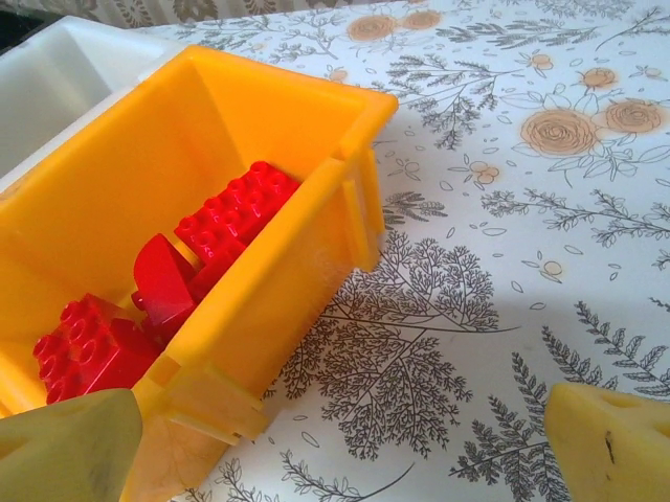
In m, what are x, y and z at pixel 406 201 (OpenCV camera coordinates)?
(0.038, -0.027, 0.225)

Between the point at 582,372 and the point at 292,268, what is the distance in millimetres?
121

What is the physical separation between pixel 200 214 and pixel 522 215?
6.53 inches

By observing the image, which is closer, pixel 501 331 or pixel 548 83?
pixel 501 331

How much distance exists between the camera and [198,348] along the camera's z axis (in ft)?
0.364

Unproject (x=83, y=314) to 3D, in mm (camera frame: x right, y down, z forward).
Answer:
(-100, 25, 159)

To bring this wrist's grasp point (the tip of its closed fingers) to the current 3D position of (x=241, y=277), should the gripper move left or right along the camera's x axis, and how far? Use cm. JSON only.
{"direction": "left", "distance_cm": 3.0}

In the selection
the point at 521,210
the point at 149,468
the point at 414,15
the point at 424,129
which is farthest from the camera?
the point at 414,15

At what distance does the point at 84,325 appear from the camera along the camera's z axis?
148mm

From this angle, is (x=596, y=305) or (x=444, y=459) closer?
(x=444, y=459)

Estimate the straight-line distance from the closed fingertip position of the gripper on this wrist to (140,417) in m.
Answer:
0.048

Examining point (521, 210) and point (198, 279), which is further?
point (521, 210)

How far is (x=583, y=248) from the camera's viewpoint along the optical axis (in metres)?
0.190

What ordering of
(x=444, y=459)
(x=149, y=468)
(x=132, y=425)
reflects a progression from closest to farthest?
(x=132, y=425), (x=149, y=468), (x=444, y=459)

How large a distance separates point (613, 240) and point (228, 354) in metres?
0.178

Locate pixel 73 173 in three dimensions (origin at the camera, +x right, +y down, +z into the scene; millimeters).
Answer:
(-113, -33, 173)

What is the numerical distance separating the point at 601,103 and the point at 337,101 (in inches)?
6.96

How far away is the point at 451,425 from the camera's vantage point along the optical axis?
0.158 metres

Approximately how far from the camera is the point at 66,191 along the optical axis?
174 mm

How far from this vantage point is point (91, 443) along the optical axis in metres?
0.077

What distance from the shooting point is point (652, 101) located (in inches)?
9.18

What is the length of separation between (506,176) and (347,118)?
0.105m

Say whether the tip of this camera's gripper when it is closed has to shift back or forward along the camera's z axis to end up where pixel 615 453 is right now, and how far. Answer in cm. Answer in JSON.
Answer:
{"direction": "back", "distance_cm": 2.1}

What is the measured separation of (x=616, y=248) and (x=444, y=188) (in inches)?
3.39

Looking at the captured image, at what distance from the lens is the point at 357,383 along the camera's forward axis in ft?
0.571

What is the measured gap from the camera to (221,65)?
190 millimetres

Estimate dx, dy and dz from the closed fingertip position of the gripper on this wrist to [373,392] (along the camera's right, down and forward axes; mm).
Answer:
(13, 24, 77)
